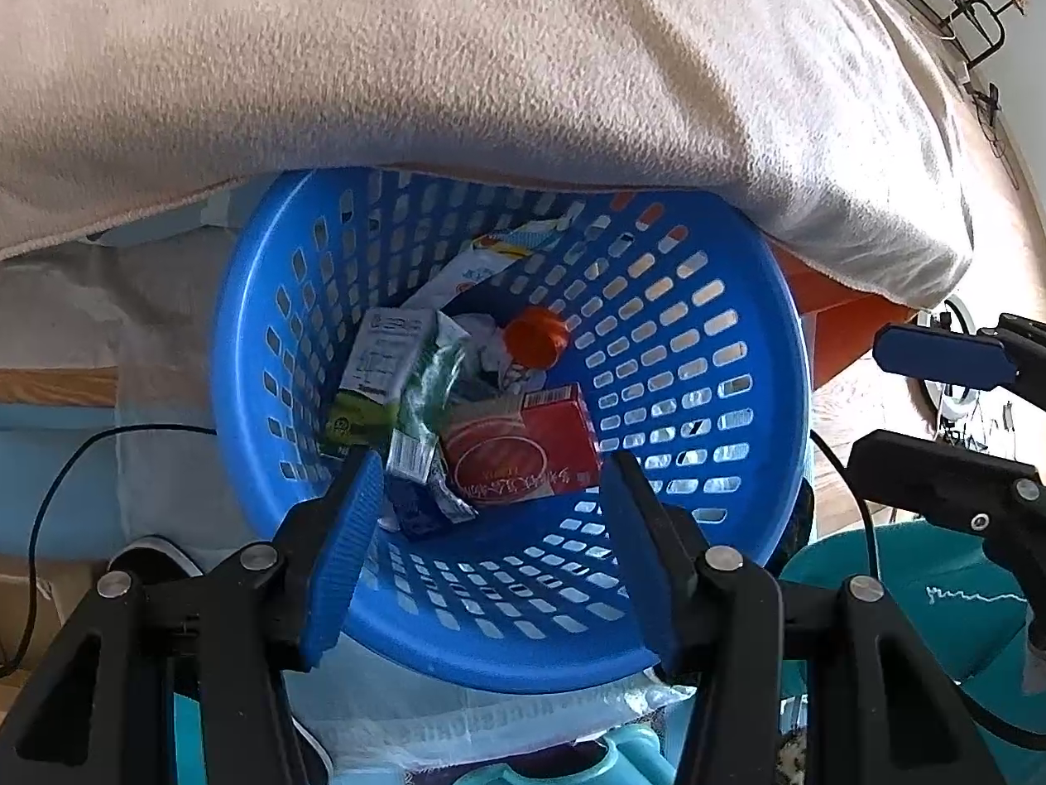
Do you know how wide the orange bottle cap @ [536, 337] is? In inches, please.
2.2in
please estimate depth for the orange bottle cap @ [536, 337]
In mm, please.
394mm
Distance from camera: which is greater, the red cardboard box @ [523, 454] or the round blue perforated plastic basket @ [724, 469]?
the red cardboard box
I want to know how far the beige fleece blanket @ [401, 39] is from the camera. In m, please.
0.128m
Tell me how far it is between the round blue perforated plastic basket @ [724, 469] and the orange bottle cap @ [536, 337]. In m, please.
0.192m
